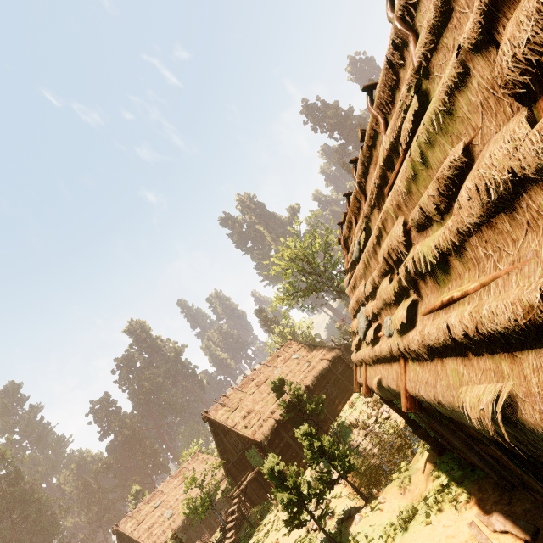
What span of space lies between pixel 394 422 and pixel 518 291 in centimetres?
1675

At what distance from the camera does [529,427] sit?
2.35 metres

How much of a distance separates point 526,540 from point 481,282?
242 inches

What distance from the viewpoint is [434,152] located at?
362cm

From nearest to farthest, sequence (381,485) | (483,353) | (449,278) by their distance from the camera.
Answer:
(483,353), (449,278), (381,485)

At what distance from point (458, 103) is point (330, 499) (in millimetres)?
17696

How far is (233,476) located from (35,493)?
5002cm

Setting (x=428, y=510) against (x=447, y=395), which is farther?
(x=428, y=510)

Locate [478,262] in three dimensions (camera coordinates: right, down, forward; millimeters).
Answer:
(2258, -97, 2967)

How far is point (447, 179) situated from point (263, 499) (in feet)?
86.3

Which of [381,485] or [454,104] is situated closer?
[454,104]

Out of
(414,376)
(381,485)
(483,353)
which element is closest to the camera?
(483,353)

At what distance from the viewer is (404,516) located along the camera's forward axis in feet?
25.8

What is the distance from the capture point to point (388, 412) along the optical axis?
16734 mm

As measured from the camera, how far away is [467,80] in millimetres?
2887

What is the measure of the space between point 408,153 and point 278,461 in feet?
38.3

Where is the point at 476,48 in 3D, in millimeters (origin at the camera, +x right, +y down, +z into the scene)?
(2040, -2217, 2703)

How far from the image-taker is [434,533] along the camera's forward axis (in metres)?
6.84

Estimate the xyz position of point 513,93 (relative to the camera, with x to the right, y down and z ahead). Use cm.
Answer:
(213, -156, 238)

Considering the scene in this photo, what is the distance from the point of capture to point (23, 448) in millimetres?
79250

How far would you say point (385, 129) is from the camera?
557 cm

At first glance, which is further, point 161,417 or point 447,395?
point 161,417

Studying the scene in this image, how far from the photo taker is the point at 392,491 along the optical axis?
1018 cm
